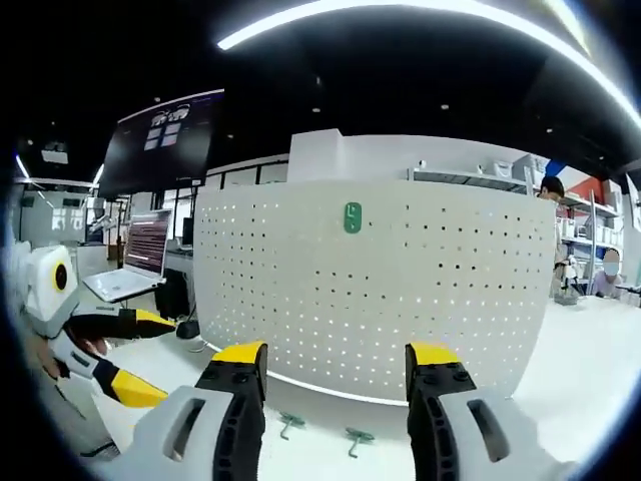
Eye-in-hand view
### What distance is the spot at <506, 173> from the camera at?
~1.78 meters

### What distance is the spot at <508, 265> from the camera at?
~0.23 meters

### What distance is the spot at <178, 215> from the camera at?
~4.69 meters

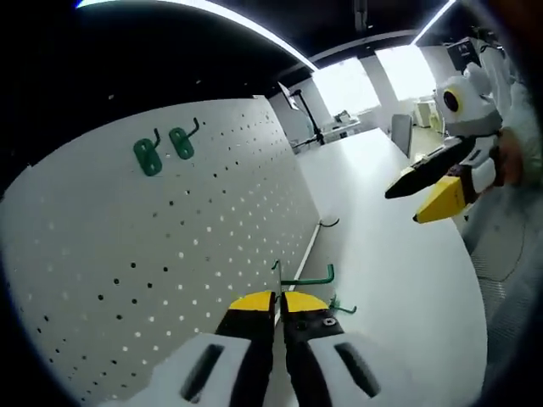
### What distance is the spot at <309, 142> from the camera at?
~2.02 meters

### What distance is the spot at <344, 111> from the camera at?
~3.49 meters

### What distance is the spot at <371, 315> from the camera at?
~0.20 meters

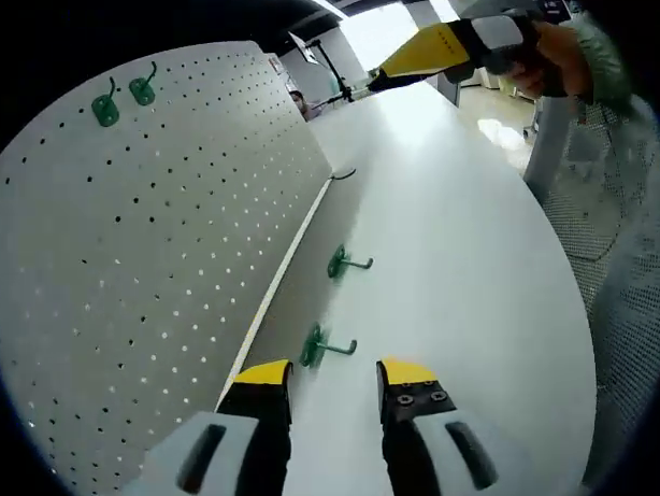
### What distance is the spot at <191, 109> from the camera at?
~0.20 meters

### What distance is the spot at <215, 346> from the camera at?
~0.21 meters

### What distance is the spot at <262, 283> from the camera at?
~0.29 meters

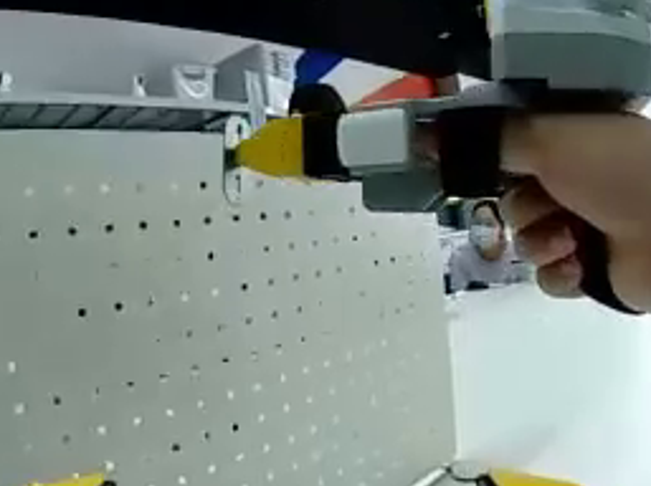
### What distance is the spot at <558, 398> from the camera at?
~0.73 meters

### What distance is the spot at <51, 218> from the camera at?
~0.30 meters

### What distance is the spot at <591, 279> from the camera at?
~0.19 meters

